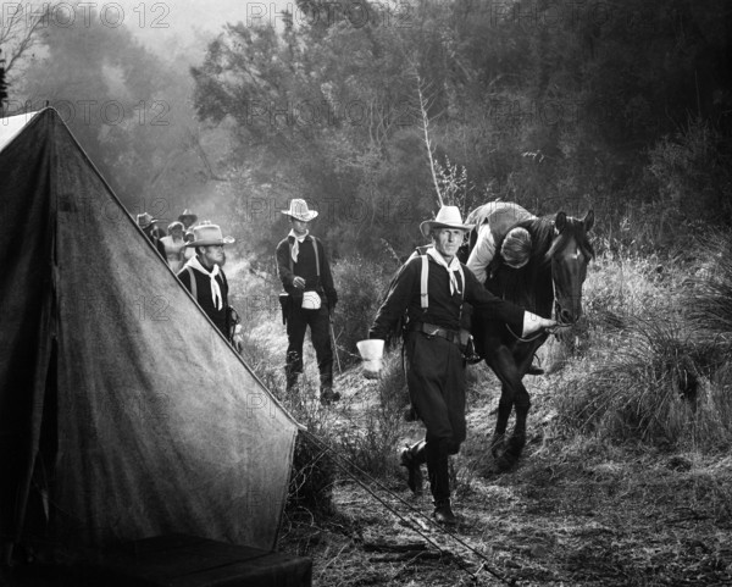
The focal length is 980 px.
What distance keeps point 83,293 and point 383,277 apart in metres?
9.52

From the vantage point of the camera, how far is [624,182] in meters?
13.5

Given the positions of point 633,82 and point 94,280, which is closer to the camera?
point 94,280

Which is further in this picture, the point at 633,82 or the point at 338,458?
the point at 633,82

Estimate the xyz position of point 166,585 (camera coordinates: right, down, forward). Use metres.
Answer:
(-0.75, 1.09, 3.67)

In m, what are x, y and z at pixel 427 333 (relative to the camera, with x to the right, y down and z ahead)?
(0.43, 0.28, 6.85)

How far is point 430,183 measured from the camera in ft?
52.4

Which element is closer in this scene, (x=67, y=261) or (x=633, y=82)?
(x=67, y=261)

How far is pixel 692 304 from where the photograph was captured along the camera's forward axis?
884 cm

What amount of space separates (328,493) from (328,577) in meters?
1.22

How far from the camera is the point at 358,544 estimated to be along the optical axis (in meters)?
6.05

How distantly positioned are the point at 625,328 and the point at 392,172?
7822 mm

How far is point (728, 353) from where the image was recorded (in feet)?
26.8

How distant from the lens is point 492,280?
8.61 m

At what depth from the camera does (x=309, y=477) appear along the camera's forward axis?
21.2 ft

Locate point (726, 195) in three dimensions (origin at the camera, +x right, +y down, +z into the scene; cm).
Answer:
(414, -112, 1123)

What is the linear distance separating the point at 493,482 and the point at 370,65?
1125 cm

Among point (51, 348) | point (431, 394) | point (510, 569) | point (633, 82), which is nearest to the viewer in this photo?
point (51, 348)

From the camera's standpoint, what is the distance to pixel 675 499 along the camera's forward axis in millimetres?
6832

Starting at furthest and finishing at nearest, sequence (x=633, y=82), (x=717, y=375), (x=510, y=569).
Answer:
(x=633, y=82)
(x=717, y=375)
(x=510, y=569)

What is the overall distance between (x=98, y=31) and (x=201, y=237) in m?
30.1

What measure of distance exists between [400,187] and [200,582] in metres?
13.2

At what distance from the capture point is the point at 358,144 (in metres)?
17.8
